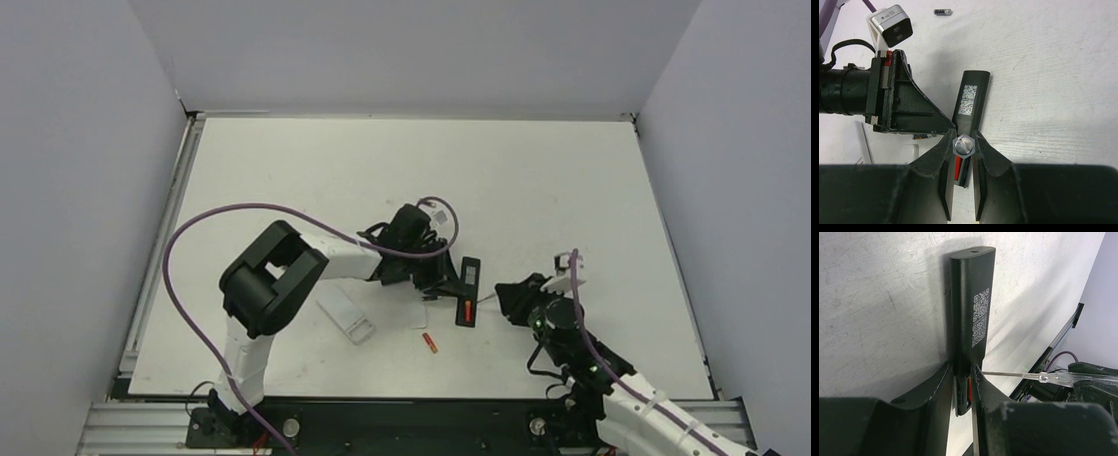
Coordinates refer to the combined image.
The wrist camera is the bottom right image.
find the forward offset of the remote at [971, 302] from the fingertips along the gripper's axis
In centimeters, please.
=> 1.1 cm
